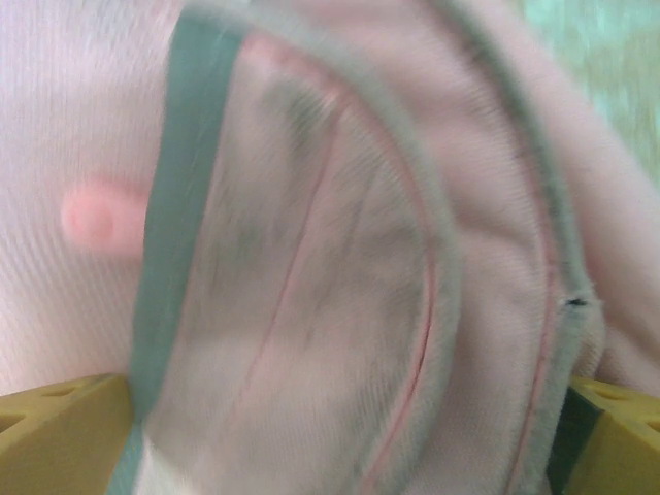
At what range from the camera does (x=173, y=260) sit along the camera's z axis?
92 millimetres

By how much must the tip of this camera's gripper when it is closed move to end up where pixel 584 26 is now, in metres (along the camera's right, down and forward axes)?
(0.062, -0.088, 0.005)

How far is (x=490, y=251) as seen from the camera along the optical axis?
0.08 metres

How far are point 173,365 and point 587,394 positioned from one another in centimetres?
8.7

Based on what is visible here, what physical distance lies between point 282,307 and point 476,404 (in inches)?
1.74

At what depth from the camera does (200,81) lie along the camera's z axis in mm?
91

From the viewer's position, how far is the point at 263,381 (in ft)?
0.29

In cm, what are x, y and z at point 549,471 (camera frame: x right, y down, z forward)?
(4.8, 4.9, 8.7)

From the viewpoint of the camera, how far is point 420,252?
8.2 cm

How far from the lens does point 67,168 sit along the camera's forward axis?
3.63 inches

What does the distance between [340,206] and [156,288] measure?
0.152ft

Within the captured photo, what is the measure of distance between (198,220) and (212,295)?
0.68 inches

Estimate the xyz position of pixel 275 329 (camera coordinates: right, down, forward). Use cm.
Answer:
(-1.1, 1.8, 8.9)

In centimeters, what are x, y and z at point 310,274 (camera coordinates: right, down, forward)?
(-0.4, 0.6, 8.8)

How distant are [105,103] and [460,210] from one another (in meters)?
0.08

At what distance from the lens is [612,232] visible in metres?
0.09

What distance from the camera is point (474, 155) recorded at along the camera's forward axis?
83 mm

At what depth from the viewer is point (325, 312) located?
87 mm

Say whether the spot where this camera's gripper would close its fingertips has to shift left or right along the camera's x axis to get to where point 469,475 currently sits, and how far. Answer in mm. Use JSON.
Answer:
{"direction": "right", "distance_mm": 27}

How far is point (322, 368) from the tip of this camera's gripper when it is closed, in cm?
1.2
